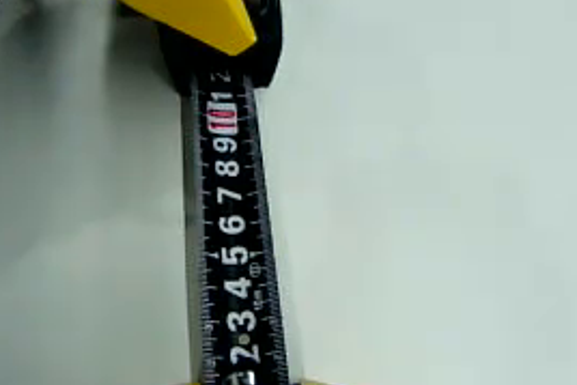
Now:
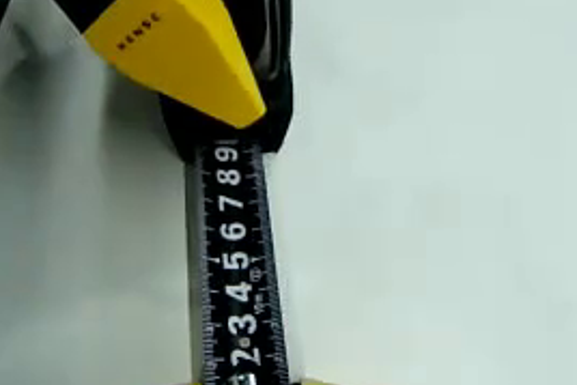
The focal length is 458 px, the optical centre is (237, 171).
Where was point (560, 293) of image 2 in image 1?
[552, 239]
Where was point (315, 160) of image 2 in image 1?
[312, 107]
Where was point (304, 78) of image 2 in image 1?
[301, 32]
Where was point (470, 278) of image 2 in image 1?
[464, 220]
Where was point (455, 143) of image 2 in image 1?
[447, 93]
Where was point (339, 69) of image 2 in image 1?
[334, 24]
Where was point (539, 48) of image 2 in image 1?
[529, 9]
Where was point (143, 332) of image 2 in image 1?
[147, 270]
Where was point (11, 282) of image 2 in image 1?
[18, 228]
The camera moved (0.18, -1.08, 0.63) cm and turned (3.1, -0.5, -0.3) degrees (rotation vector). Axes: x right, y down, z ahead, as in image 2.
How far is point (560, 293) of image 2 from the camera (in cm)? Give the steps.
Same point in image 1: (552, 239)
Lens distortion: too large to triangulate
Estimated depth ~ 13.1 cm
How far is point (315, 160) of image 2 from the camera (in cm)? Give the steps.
Same point in image 1: (312, 107)
Lens distortion: small
Without the rotation = (312, 107) rotated by (-3.1, 0.5, 0.3) degrees = (316, 132)
Parallax in y = 132 - 160 = -28 px
Pixels from centre = 132 - 171 = -39 px
Depth = (focal length * move down - pixels from centre * move ahead) / parallax = (458 * (-1.08) - (-39) * 0.63) / (-28) = (-494.64 - (-24.57)) / (-28) = -470.07 / (-28) = 16.8 cm
